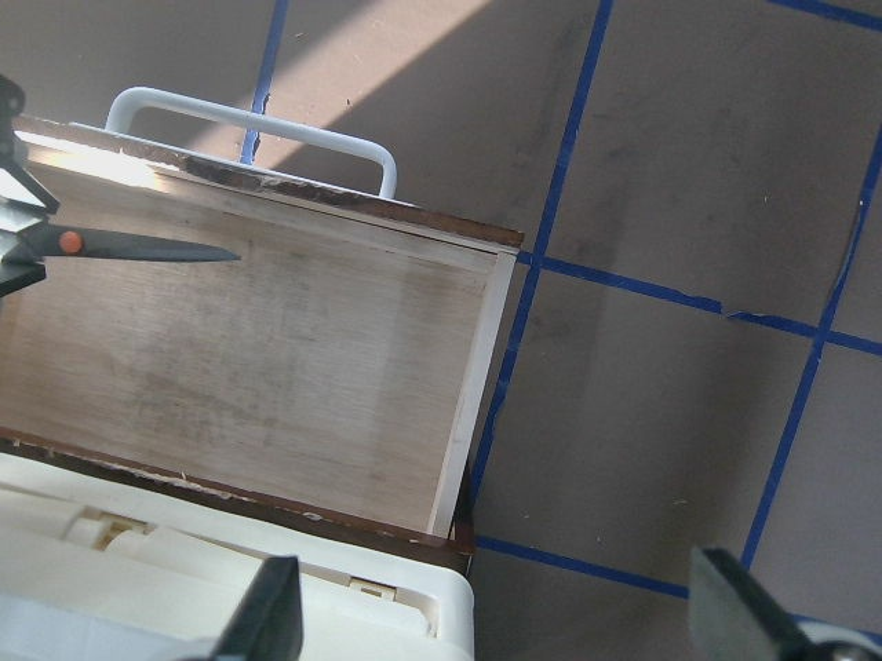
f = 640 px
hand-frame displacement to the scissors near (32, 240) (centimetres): 20.4 to the left, then 8.6 up, then 14.2 forward
